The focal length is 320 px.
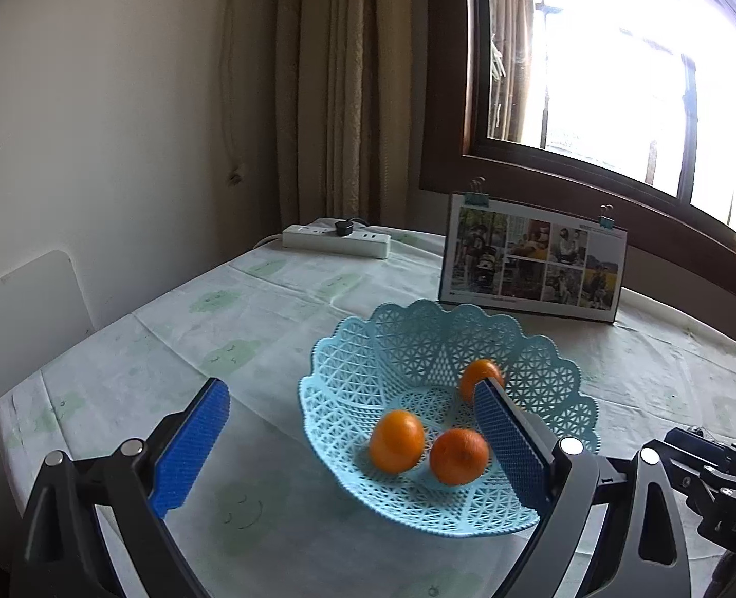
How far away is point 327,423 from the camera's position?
197 millimetres

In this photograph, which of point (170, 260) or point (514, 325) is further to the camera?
point (170, 260)

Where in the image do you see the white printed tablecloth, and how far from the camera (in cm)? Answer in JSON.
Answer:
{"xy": [275, 290], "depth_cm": 40.4}

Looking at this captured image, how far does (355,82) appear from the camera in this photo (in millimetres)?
624

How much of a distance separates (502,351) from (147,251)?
2.323 feet

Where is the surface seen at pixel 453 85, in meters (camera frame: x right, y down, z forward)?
(0.236, -0.562, 0.677)

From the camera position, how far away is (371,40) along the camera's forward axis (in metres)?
0.593

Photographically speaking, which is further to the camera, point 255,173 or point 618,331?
point 255,173

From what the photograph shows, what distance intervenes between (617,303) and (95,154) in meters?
0.953

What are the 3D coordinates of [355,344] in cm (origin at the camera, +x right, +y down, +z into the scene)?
(-1.0, 3.8, 25.8)

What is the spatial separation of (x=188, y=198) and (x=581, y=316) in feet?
2.699

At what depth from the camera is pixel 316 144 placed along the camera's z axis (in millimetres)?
757

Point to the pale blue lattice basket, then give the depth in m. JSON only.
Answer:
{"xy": [348, 369], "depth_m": 0.248}

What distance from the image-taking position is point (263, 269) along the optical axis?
1.496 feet

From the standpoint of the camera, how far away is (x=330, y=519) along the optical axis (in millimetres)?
163

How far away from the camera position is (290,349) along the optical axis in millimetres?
305

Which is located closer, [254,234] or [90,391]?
[90,391]

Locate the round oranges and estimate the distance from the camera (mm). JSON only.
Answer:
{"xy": [396, 448], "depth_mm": 180}

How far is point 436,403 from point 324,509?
0.127m

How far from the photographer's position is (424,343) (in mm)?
290
